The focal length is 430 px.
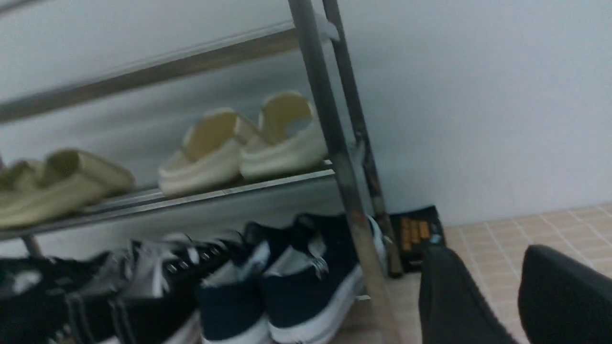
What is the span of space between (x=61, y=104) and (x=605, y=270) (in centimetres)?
68.7

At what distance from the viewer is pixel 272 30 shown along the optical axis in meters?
0.382

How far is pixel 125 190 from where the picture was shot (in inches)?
22.45

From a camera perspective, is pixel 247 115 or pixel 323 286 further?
pixel 247 115

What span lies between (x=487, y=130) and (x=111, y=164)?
1.852ft

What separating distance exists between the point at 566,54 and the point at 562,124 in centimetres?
10.7

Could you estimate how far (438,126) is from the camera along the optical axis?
0.704 meters

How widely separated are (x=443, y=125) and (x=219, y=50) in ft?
1.413

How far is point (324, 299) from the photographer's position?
43.2cm

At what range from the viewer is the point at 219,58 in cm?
41.2

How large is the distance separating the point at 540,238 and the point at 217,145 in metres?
0.509

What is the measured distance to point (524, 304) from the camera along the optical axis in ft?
0.387

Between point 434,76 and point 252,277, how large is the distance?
1.427 feet

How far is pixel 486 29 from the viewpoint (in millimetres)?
650

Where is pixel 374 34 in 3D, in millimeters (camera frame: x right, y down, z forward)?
(106, -220, 672)

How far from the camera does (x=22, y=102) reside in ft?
1.470

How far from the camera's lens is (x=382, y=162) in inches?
28.93

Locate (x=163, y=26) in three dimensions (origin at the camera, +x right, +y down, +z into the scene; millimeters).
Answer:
(-227, -239, 695)

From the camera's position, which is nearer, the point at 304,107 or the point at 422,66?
the point at 304,107

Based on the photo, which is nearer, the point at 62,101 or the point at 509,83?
the point at 62,101

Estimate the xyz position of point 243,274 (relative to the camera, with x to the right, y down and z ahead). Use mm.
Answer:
(-64, 102, 448)
